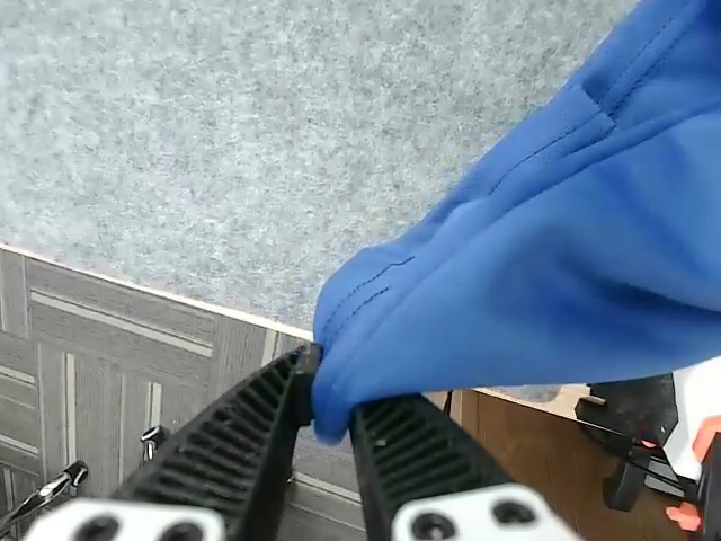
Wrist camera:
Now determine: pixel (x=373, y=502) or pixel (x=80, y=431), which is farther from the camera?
pixel (x=80, y=431)
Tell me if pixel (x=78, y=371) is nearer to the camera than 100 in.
yes
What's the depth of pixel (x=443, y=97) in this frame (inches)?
approximately 7.6 in
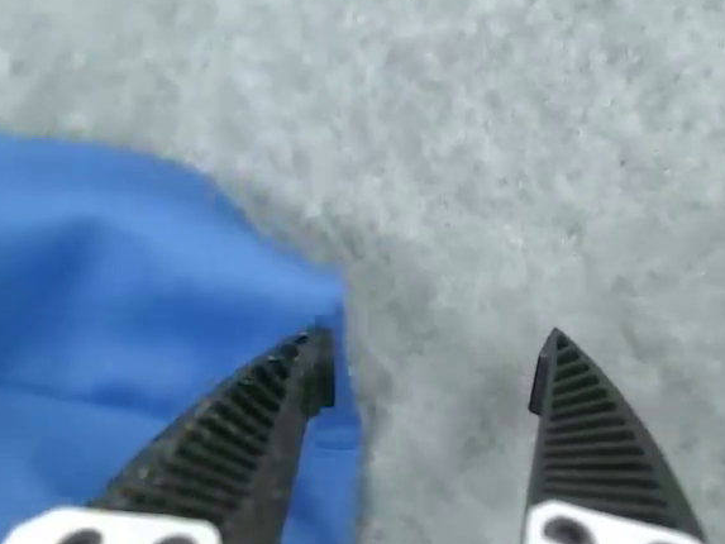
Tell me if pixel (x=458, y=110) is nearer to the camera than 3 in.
no
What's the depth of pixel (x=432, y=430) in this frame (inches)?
approximately 6.7 in
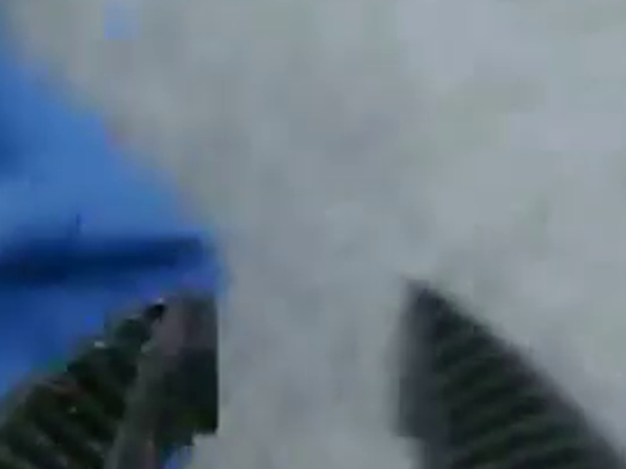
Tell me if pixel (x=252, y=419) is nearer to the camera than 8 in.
no
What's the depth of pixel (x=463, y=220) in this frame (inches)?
approximately 12.2 in
